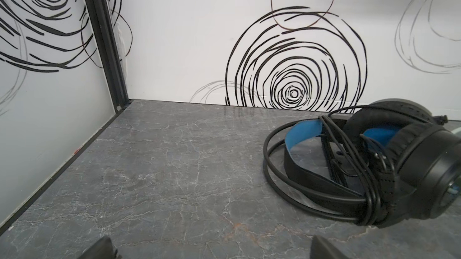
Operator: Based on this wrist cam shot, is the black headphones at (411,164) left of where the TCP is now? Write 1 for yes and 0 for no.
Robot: 0
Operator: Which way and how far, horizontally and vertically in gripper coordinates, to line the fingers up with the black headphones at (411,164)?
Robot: right by 0.202 meters, then down by 0.038 meters
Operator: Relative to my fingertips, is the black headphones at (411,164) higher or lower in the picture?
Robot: higher
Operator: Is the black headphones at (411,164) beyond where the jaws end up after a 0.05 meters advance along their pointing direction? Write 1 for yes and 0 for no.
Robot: 1
